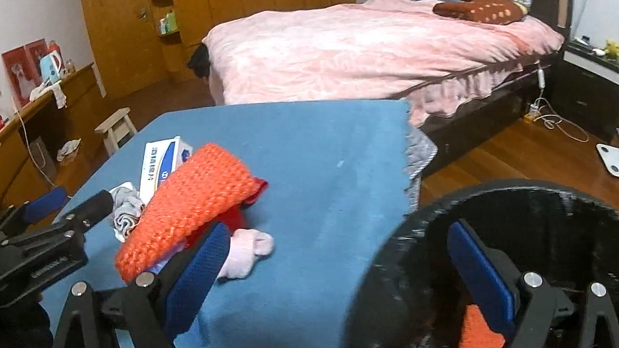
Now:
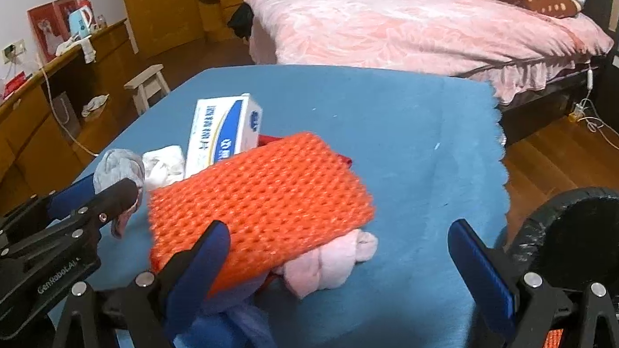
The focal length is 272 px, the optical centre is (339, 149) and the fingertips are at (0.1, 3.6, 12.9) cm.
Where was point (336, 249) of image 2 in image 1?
[237, 245]
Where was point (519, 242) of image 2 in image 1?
[398, 236]
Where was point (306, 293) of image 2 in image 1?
[219, 280]
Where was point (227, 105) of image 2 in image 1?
[165, 146]
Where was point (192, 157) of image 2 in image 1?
[143, 187]
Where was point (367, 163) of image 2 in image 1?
[281, 182]
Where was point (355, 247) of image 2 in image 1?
[252, 243]
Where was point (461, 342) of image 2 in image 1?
[342, 319]
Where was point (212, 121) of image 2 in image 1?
[156, 158]
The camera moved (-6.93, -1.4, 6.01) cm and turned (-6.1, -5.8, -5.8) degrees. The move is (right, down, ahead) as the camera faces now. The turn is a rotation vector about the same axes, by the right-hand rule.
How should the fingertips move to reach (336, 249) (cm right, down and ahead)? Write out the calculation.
In image 1: (237, 245)
Lens distortion: too large to triangulate
Depth by eye ≈ 16.9 cm
Right of the camera ≈ -0.2 cm
Down from the camera ≈ 6.6 cm
Offset = (right, down, depth) - fingertips = (-0.2, 6.6, 16.9) - (0.1, 3.6, 12.9) = (-0.3, 3.0, 4.0) cm
Between the fingers? no
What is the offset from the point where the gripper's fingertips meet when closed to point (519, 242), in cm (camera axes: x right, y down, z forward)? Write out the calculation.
In image 1: (398, 236)
Lens distortion: too large to triangulate
Depth by eye ≈ 16.2 cm
Right of the camera ≈ 13.5 cm
Down from the camera ≈ 7.0 cm
Offset = (right, down, depth) - fingertips = (13.5, 7.0, 16.2) - (0.1, 3.6, 12.9) = (13.4, 3.4, 3.3) cm
Between the fingers? no
